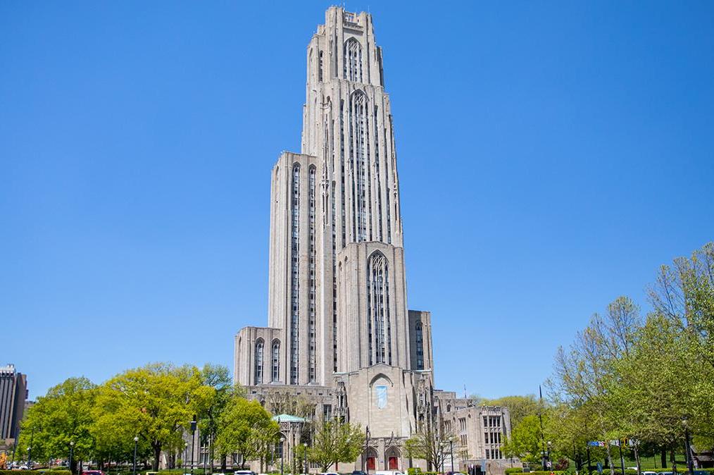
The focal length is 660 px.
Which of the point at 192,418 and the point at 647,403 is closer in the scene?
the point at 647,403

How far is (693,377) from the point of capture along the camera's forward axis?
38188 millimetres

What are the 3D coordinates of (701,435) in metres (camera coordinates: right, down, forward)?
(23.87, 13.73, 46.03)

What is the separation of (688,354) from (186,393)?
48491mm

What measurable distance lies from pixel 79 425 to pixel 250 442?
61.4 ft

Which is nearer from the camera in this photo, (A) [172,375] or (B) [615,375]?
(B) [615,375]

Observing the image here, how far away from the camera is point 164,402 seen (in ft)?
217

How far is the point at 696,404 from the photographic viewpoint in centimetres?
3803

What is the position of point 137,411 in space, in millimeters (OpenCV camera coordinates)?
(-21261, 16893, 64438)

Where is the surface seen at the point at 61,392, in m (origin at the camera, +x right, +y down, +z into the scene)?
(-35.35, 18.50, 79.56)

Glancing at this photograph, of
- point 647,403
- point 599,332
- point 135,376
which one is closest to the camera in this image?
point 647,403

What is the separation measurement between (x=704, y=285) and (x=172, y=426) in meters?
50.0

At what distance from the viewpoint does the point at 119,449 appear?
259ft

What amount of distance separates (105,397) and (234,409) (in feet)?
49.6

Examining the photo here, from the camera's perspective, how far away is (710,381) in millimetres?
35719

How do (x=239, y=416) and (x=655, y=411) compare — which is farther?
(x=239, y=416)

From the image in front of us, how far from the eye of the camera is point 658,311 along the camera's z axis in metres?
43.9

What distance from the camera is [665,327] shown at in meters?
43.6

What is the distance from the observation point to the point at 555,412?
5931 centimetres

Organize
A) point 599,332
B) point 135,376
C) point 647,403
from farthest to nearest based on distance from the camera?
point 135,376, point 599,332, point 647,403

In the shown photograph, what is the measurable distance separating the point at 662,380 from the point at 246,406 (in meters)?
50.5

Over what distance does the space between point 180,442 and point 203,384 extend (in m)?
11.0

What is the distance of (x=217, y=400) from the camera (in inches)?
3098
